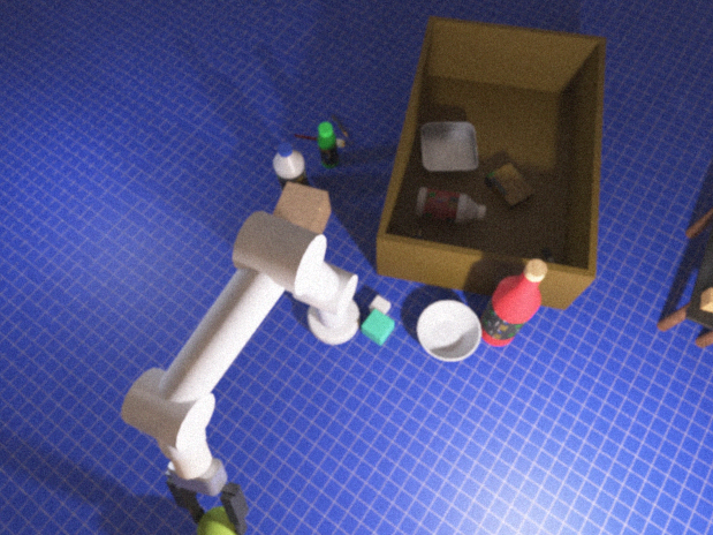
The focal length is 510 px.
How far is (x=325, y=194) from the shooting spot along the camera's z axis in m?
1.10

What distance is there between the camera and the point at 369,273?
111.6 cm

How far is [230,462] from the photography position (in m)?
0.97

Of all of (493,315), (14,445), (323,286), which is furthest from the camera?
(14,445)

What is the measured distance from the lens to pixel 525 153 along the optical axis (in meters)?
1.23

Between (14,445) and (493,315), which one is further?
(14,445)

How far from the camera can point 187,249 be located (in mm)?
1162

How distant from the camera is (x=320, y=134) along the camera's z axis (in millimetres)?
1137

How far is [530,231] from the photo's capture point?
1.14m

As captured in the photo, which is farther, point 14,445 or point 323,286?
point 14,445

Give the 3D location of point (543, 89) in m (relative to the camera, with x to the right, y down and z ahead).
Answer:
(0.475, -0.453, 1.300)

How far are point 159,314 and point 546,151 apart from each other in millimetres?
967

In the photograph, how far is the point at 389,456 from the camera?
959 mm

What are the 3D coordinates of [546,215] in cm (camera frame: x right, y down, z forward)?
(43.0, -11.9, 115.3)

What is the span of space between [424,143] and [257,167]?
41.2cm

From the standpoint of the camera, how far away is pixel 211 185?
4.042 feet

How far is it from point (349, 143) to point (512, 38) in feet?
1.47

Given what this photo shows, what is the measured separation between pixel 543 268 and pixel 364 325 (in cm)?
37.9

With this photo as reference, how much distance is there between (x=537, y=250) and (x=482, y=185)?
7.95 inches

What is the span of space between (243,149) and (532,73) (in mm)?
740

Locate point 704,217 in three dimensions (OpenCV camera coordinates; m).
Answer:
(0.721, -0.104, 1.056)

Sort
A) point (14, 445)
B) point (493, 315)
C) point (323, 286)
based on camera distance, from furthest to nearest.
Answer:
point (14, 445) → point (493, 315) → point (323, 286)
